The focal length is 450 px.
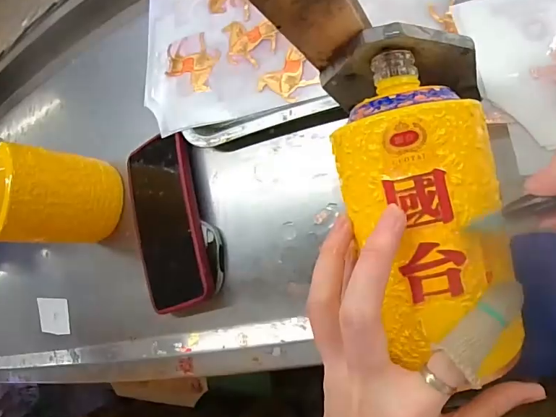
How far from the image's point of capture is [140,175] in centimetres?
71.5

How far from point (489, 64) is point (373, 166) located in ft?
0.553

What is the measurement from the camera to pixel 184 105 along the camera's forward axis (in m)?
0.424

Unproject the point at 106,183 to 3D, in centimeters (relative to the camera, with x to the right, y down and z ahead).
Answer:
(-18.7, -3.1, 45.3)

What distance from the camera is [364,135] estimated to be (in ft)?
0.702

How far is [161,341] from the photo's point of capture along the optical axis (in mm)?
446

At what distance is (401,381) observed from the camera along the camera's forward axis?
190 mm

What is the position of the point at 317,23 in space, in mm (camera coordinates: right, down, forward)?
(15, -96, 219)

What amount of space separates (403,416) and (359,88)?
197 millimetres

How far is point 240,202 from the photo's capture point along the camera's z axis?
1.341ft

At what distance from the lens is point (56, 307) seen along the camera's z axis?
53.1cm

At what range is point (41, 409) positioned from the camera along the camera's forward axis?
157.9 centimetres

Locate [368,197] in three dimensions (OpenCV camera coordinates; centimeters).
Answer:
(4.5, -0.5, 21.8)

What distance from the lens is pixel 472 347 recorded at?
0.177 meters
